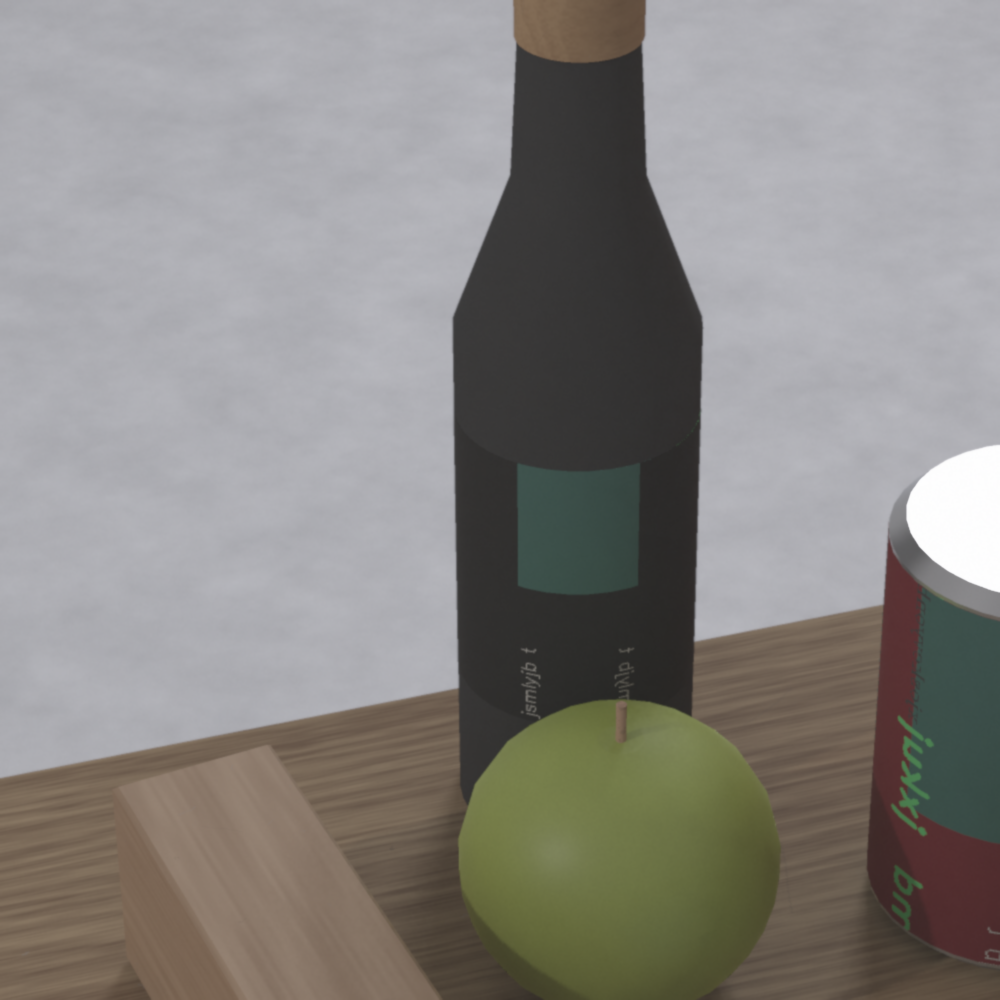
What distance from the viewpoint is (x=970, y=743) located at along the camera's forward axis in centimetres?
80.4

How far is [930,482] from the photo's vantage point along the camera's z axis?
0.82 meters

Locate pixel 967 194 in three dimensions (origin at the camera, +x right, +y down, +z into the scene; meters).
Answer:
(0.359, -0.235, 2.667)

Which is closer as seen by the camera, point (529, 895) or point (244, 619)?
point (529, 895)

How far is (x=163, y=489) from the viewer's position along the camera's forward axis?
2.33 meters

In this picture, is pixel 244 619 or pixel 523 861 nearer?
pixel 523 861

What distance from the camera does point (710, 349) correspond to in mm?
2476

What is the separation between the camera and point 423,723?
36.47 inches

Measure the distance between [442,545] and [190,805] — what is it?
1.46m

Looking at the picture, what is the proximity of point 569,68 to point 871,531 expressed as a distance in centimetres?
152.5

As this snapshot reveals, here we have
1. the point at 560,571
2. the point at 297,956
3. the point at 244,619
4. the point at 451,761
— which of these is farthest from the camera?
the point at 244,619

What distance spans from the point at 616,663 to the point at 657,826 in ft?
0.23

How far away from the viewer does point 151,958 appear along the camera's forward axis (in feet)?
2.70

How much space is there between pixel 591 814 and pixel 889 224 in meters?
1.88

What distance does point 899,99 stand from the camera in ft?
9.19

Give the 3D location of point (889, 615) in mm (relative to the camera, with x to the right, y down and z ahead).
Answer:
(91, 27, 815)

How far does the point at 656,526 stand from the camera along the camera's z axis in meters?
0.83
